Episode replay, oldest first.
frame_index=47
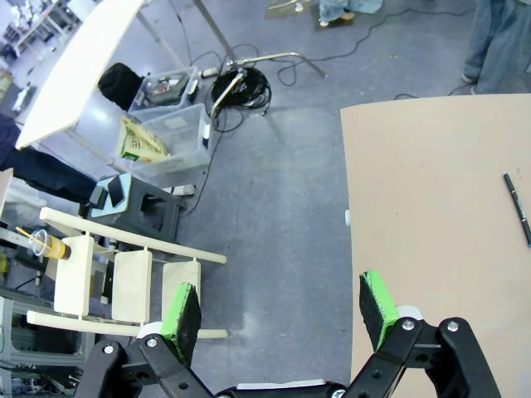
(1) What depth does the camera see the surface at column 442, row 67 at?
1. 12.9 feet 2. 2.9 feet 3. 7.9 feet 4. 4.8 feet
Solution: 4
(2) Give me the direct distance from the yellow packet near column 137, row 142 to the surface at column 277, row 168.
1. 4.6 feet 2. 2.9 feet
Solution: 2
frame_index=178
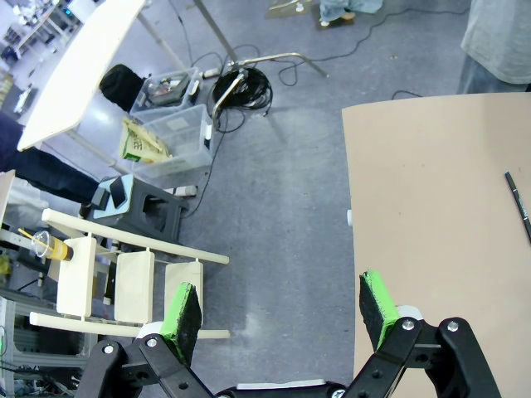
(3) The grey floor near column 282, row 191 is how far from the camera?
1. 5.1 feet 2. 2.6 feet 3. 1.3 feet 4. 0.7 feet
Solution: 1
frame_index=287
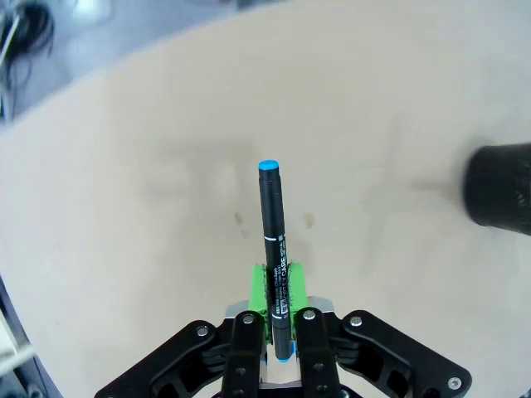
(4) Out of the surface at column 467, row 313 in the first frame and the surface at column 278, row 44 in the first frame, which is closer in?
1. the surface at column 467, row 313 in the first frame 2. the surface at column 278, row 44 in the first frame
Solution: 1
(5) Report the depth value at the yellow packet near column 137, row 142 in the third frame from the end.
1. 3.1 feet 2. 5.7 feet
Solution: 2
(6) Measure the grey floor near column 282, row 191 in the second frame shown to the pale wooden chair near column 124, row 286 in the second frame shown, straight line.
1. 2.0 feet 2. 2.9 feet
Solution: 2
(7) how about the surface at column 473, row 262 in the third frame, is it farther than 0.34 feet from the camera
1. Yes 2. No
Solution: 1
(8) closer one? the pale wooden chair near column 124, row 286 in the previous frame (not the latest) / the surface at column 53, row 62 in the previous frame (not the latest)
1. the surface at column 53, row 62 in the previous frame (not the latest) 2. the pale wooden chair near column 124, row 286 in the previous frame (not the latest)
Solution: 2
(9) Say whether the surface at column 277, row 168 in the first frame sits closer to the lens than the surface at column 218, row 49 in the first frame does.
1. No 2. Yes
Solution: 2
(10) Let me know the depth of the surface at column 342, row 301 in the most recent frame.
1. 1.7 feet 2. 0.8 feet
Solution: 2
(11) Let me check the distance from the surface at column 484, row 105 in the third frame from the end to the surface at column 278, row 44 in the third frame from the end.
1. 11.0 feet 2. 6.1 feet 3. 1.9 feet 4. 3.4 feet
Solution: 2
